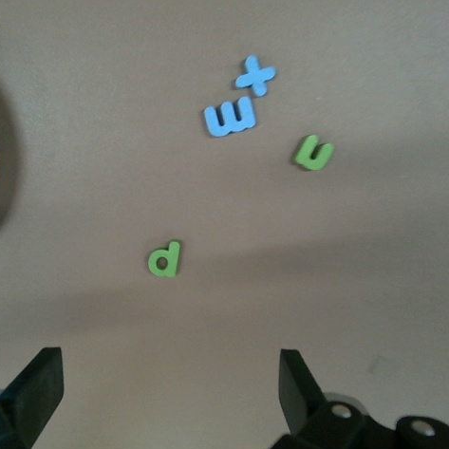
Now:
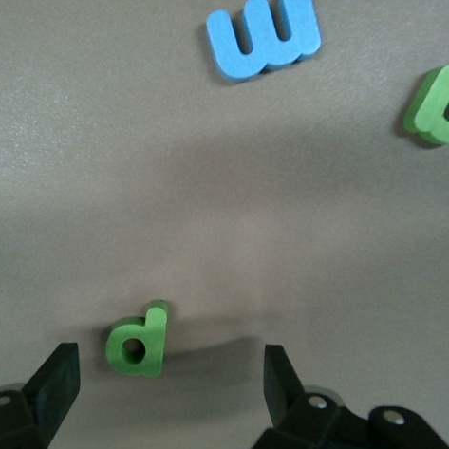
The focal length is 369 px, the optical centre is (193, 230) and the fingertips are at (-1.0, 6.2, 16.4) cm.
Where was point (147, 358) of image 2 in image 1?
[168, 267]
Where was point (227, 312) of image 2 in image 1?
[208, 247]
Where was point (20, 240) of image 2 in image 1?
[105, 207]
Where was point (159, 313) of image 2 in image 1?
[175, 244]
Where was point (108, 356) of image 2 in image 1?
[149, 265]
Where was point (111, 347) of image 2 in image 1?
[151, 261]
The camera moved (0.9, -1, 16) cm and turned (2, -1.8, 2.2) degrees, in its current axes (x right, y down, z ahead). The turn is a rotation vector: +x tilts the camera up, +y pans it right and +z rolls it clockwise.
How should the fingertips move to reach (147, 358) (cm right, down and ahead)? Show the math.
Match in image 1: (168, 267)
Lens distortion: small
Without the rotation = (168, 267) rotated by (-2, 1.8, -2.2) degrees = (181, 281)
Parallax in y = 281 - 358 = -77 px
Pixels from centre = 281 - 230 = 51 px
Depth = (focal length * move down - pixels from centre * move ahead) / parallax = (369 * (-1) - 51 * 16) / (-77) = (-369 - 816) / (-77) = -1185 / (-77) = 15.4 cm
Right of the camera = (x - centre x) * depth / focal length = (147 - 193) * 15.4 / 369 = -1.9 cm
Down from the camera = (y - centre y) * depth / focal length = (358 - 230) * 15.4 / 369 = 5.3 cm
Offset = (right, down, depth) - fingertips = (-1.9, 5.3, 15.4) - (-1.0, 6.2, 16.4) = (-0.9, -0.9, -1.0) cm
Between the fingers? maybe
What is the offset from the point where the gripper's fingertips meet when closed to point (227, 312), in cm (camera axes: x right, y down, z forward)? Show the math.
Match in image 1: (208, 247)
Lens distortion: small
Without the rotation = (208, 247) rotated by (-2, 1.8, -2.2) degrees = (221, 259)
Parallax in y = 259 - 312 = -53 px
Pixels from centre = 259 - 230 = 29 px
Depth = (focal length * move down - pixels from centre * move ahead) / parallax = (369 * (-1) - 29 * 16) / (-53) = (-369 - 464) / (-53) = -833 / (-53) = 15.7 cm
Right of the camera = (x - centre x) * depth / focal length = (227 - 193) * 15.7 / 369 = 1.4 cm
Down from the camera = (y - centre y) * depth / focal length = (312 - 230) * 15.7 / 369 = 3.5 cm
Offset = (right, down, depth) - fingertips = (1.4, 3.5, 15.7) - (-1.0, 6.2, 16.4) = (2.4, -2.7, -0.7) cm
Between the fingers? no
